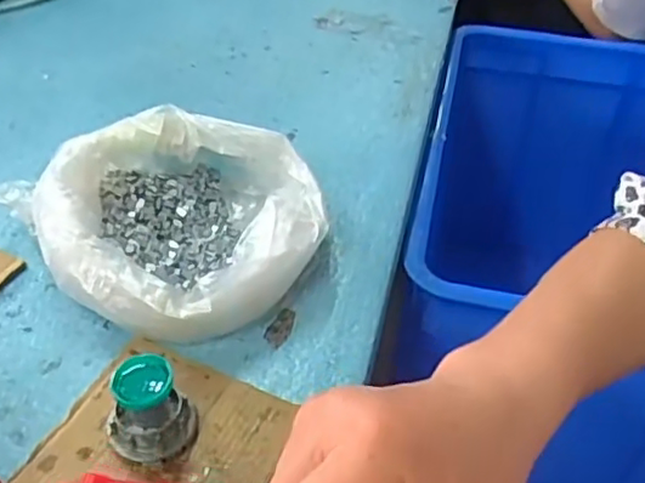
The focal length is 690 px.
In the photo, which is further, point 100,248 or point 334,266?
point 334,266

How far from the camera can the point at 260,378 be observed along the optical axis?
0.427 metres

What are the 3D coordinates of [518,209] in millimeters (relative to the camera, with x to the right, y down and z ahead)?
(291, -48, 1028)

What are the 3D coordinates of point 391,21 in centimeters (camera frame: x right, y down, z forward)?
(8.4, -26.7, 84.1)

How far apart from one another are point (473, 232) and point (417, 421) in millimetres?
852

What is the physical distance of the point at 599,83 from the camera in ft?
2.907

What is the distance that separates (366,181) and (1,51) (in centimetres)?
42.3

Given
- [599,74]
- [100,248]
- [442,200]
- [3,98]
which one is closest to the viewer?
[100,248]

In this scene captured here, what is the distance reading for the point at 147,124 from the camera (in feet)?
1.682

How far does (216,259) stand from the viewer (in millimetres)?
480

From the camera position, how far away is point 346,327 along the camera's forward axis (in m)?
0.459

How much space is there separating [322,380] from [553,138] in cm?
64.5

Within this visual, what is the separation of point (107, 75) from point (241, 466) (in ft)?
1.561

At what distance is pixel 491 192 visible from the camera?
101.1 centimetres

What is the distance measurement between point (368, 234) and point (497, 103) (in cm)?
46.4

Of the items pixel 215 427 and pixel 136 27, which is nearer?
pixel 215 427

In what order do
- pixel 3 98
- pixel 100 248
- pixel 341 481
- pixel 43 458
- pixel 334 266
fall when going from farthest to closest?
pixel 3 98
pixel 334 266
pixel 100 248
pixel 43 458
pixel 341 481

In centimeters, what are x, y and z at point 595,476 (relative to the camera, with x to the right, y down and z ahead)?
(23.8, 20.5, 60.2)

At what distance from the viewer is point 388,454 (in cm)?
22.6

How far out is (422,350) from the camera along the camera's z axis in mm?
597

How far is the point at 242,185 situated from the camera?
1.773 feet

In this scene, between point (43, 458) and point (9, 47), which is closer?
point (43, 458)

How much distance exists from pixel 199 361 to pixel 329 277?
0.114 metres
